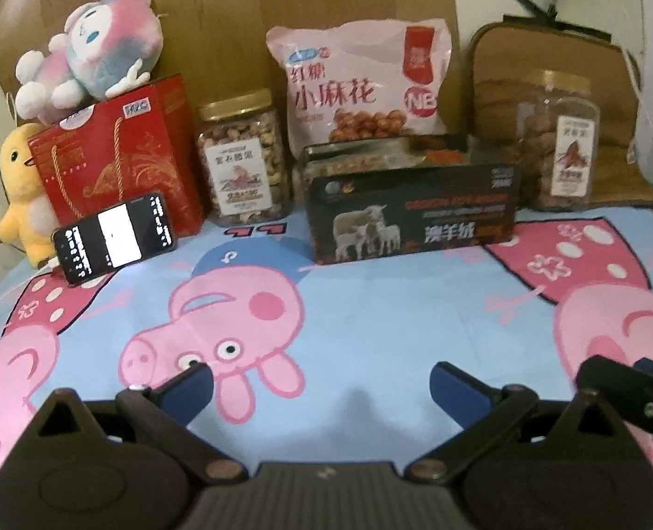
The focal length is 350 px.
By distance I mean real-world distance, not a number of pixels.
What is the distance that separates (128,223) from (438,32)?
46.6 centimetres

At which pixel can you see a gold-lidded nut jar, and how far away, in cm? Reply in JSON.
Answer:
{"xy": [243, 160], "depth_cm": 36.9}

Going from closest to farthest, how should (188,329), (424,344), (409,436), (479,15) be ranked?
(409,436)
(424,344)
(188,329)
(479,15)

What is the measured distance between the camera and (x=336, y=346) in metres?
0.238

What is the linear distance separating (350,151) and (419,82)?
136 millimetres

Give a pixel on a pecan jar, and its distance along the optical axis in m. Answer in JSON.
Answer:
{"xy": [559, 146], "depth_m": 0.311}

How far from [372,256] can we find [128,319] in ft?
0.786

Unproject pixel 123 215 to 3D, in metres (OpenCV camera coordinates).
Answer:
(-0.241, -0.062, 0.360)

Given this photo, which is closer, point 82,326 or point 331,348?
point 331,348

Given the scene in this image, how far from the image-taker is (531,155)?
348 millimetres

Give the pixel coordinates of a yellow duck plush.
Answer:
[22,193]

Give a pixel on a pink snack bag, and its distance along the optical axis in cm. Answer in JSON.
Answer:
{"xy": [363, 81], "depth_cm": 37.3}

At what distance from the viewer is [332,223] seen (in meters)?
0.298

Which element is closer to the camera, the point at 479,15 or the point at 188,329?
the point at 188,329

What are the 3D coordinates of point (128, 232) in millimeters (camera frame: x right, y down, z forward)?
(-237, -42, 365)

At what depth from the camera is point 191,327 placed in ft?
0.886

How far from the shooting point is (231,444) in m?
0.182

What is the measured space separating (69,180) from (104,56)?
163mm

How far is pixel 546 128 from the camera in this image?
0.311m

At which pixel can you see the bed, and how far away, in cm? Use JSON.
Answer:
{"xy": [363, 301], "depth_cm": 27.3}

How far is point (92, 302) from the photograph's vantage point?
1.052 ft

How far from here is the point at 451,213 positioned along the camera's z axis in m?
0.297

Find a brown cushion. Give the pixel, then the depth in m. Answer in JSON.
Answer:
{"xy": [549, 59], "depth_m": 0.372}
